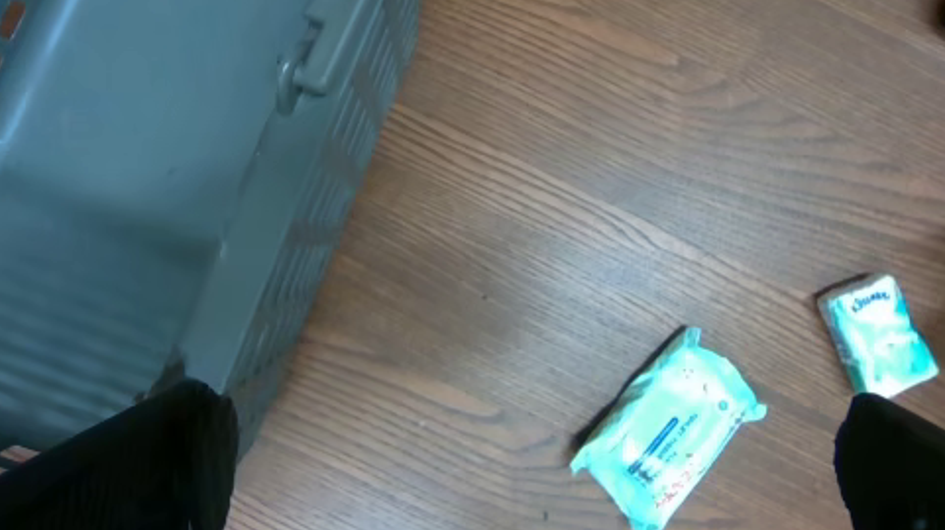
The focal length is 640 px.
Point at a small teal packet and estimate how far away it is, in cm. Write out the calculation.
Position in the image: (653, 448)
Endpoints: (611, 495), (729, 363)
Size in pixels = sqrt((729 - 611)^2 + (495 - 363)^2) = 177 px
Real size ≈ 11.7 cm
Distance = focal length * real size / size in pixels = 640 * 11.7 / 177 = 42.3 cm
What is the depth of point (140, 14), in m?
0.437
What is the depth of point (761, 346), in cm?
45.4
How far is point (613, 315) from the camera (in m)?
0.449
